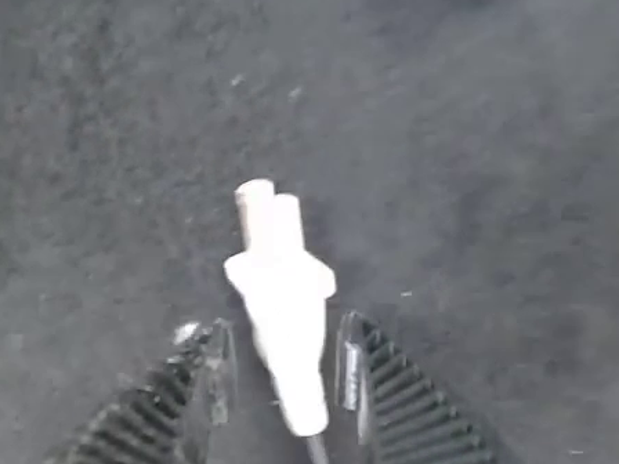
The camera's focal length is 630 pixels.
I need the actual distance from the surface at (67, 293) to the surface at (288, 359), not the on-screen one.

0.046 m

Depth-wise, the surface at (263, 343) or the surface at (536, 392): which comes first?

The surface at (263, 343)

What's the camera's distance to the surface at (223, 10)?

0.113 m

distance from camera to the surface at (379, 235)?

0.131 m

Using depth, how far is the surface at (379, 235) from the surface at (11, 71)?

0.076 m

What's the z-distance of the surface at (67, 293) from the camera?

0.124 m

camera to the surface at (11, 71) distance pls

0.111 m

